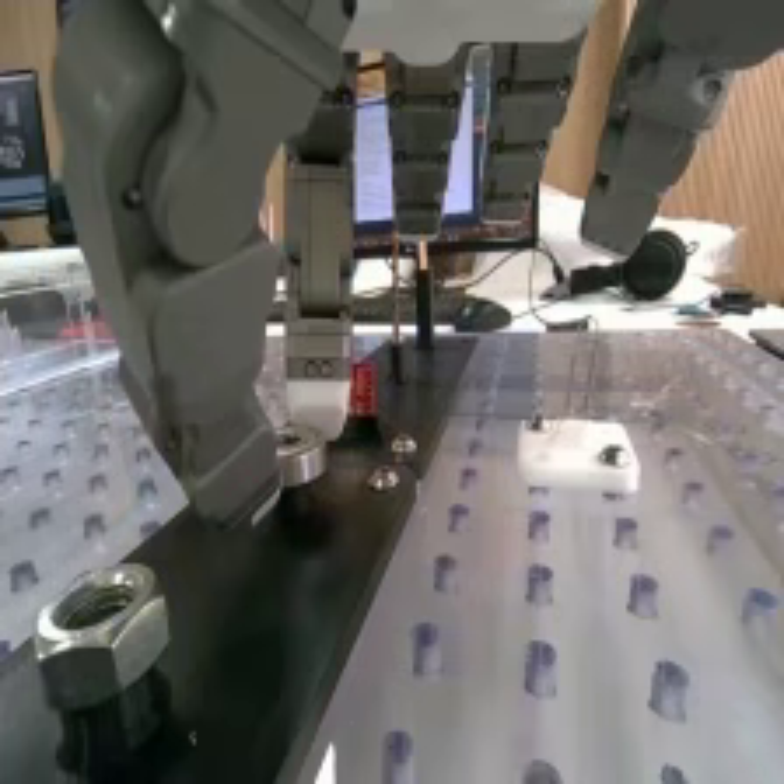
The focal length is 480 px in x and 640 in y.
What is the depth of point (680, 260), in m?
0.842
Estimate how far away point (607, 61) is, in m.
2.241
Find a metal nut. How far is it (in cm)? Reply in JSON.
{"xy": [110, 628], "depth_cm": 7.5}
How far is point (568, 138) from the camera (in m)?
2.328
